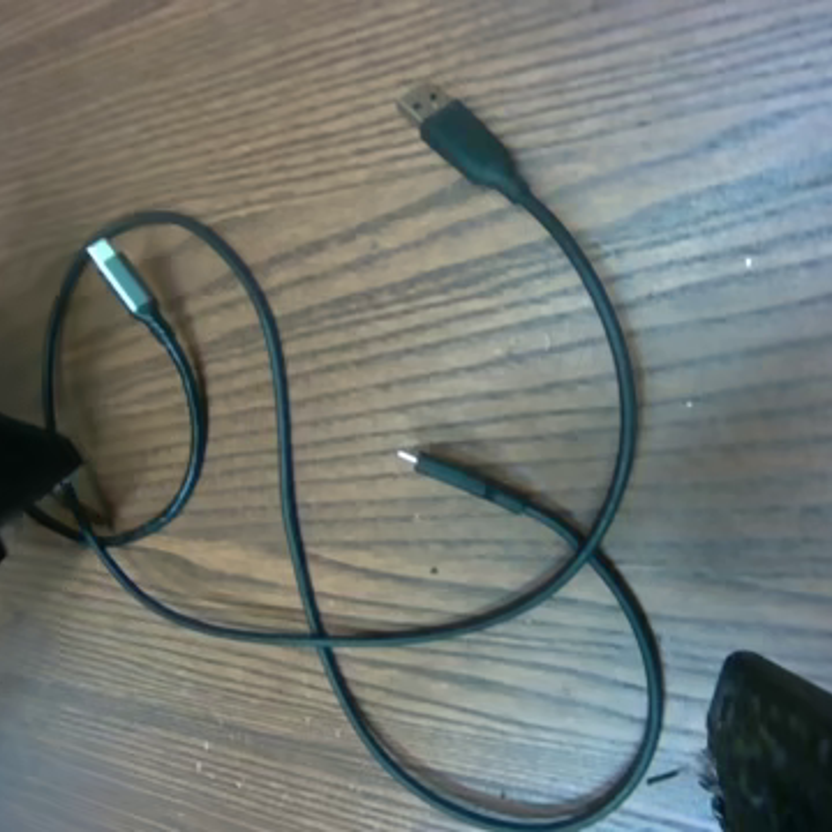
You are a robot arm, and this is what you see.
vertical gripper-frame offset to the small connector at (112, 264)?
Up 0.002 meters.
How far sideways must you move the gripper to be aligned with the small connector at (112, 264)?
Left 0.094 meters.
Would moving the gripper 0.3 meters in its pointing direction leave it still before the small connector at (112, 264)? Yes or no?
No.
